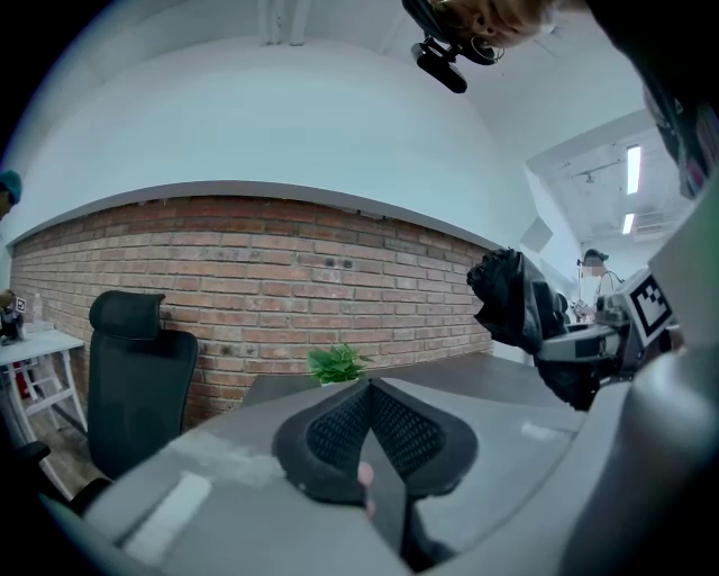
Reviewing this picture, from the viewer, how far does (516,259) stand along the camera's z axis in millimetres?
184

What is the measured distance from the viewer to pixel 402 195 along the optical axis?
1.974 feet

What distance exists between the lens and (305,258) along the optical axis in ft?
2.015

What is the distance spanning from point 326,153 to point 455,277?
0.841 meters

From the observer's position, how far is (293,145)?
47.0cm

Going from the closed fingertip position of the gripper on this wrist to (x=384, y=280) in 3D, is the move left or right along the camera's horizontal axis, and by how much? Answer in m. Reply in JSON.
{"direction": "right", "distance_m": 0.087}

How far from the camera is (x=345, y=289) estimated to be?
2.162 ft

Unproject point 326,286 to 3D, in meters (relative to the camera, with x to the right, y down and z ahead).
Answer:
(-0.138, -0.010, 0.636)

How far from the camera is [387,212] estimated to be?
0.643 meters

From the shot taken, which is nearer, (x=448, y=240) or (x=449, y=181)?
(x=449, y=181)

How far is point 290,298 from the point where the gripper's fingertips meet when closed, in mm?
552

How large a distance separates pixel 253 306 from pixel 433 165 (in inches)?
38.60

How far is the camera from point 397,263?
739 mm

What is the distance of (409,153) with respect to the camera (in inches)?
24.55

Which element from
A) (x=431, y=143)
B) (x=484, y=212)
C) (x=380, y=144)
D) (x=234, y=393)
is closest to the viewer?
(x=234, y=393)

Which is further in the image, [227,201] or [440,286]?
[440,286]

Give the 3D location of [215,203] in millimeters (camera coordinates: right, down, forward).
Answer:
(-580, -338, 498)

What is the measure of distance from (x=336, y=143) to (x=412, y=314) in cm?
78.0

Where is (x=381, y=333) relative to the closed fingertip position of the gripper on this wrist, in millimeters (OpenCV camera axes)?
(72, 136, 588)

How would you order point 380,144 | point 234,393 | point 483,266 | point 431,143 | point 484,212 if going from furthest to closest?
point 484,212, point 431,143, point 380,144, point 234,393, point 483,266

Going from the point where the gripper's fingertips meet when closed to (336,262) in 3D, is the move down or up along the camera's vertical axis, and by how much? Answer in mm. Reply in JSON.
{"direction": "up", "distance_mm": 156}

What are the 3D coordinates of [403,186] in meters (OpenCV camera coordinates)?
(0.165, -0.410, 0.605)

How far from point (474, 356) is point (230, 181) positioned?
52.96 inches

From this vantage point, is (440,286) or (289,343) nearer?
(289,343)

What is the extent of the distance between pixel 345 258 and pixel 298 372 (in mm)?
482

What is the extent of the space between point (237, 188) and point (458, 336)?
1210mm

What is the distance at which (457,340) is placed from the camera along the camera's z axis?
2.759 ft
